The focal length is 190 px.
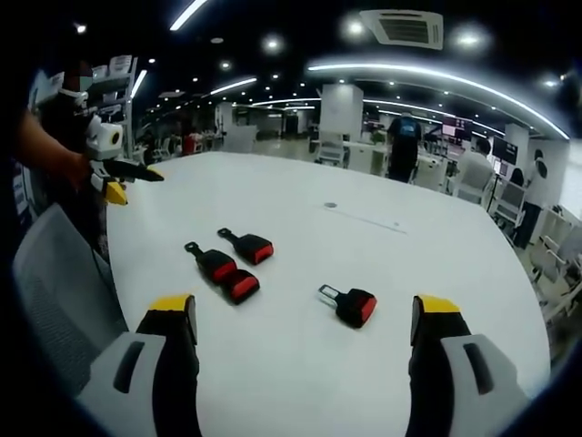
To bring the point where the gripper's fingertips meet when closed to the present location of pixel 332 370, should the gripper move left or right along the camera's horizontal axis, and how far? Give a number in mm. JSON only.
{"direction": "right", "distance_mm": 37}

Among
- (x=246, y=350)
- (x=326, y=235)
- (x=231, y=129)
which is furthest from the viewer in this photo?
(x=231, y=129)

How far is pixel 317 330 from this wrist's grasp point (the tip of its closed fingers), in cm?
14.3

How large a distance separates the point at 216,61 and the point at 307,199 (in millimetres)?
5391

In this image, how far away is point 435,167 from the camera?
8.331 feet

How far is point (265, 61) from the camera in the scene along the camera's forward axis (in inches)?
150.09

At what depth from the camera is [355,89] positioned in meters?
4.392

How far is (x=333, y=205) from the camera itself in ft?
2.054

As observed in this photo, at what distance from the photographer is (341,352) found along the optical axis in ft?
0.641

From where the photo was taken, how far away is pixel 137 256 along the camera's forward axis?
1.081 feet

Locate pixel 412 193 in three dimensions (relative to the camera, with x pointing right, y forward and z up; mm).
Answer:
(546, 799, 106)

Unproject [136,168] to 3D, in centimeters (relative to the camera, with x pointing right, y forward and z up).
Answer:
(-32.0, 27.6, 9.3)

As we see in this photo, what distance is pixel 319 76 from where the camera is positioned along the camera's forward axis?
441.4cm

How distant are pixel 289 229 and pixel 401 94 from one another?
246.98 inches

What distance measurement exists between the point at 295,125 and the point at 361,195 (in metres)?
5.779

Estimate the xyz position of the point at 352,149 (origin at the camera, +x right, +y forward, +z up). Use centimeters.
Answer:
(92.4, 303.9, 111.7)

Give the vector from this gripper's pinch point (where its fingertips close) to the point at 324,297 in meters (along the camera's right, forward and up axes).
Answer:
(0.038, 0.160, -0.067)

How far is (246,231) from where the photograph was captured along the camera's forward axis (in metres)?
0.459

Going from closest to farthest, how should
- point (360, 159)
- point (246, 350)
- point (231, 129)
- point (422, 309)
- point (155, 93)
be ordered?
point (422, 309) → point (246, 350) → point (231, 129) → point (360, 159) → point (155, 93)

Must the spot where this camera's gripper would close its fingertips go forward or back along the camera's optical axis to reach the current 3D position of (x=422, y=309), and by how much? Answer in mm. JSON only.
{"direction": "back", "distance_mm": 71}

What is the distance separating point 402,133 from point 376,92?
3.652 m

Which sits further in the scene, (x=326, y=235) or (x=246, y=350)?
(x=326, y=235)

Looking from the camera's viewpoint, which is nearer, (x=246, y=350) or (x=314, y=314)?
(x=246, y=350)

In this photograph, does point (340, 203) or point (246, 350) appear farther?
point (340, 203)

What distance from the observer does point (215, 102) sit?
528.1 centimetres

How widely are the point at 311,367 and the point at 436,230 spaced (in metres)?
0.534

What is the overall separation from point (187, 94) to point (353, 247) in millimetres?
6893
